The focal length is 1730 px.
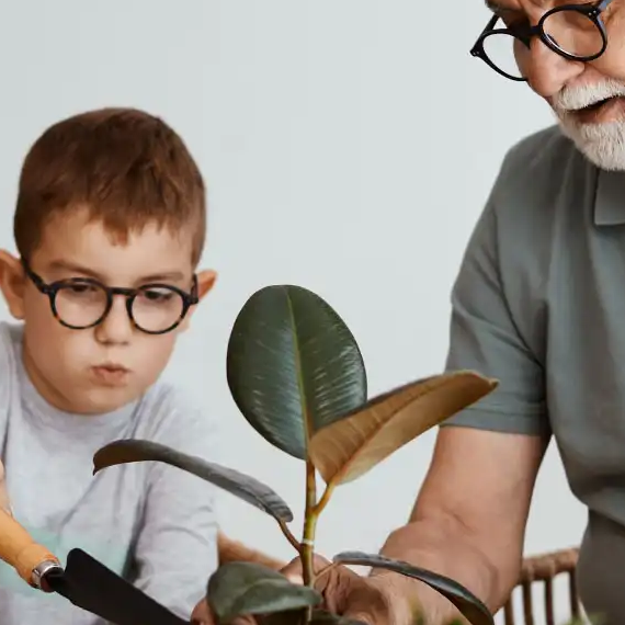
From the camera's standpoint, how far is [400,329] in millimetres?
3629

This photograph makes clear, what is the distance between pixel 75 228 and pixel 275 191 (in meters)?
1.92

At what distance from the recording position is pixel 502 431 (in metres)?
1.79

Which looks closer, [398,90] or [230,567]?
[230,567]

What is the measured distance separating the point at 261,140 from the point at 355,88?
0.74 feet

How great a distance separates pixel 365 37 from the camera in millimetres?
3657

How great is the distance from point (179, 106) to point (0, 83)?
38cm

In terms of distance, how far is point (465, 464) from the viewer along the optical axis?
1.78 metres

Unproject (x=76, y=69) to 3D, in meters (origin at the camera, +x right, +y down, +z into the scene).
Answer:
(-0.50, -0.51, 3.69)

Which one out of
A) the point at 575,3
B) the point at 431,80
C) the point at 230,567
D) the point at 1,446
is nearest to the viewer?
the point at 230,567

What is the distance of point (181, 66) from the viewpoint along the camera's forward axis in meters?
3.68

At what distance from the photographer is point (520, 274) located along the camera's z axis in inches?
70.0

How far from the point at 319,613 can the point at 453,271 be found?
105 inches

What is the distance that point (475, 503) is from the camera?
1780 mm

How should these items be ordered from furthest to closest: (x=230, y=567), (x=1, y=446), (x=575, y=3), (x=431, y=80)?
(x=431, y=80) > (x=1, y=446) > (x=575, y=3) > (x=230, y=567)

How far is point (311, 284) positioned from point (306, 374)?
8.50ft

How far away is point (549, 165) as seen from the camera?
71.6 inches

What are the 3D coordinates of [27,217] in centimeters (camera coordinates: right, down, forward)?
(-30, -10, 183)

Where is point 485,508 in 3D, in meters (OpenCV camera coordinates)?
(0.18, 0.20, 1.78)

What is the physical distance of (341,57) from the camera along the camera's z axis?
366 cm

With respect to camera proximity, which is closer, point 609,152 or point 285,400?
point 285,400

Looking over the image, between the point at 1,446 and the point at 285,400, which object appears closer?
the point at 285,400

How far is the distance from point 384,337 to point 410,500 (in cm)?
35
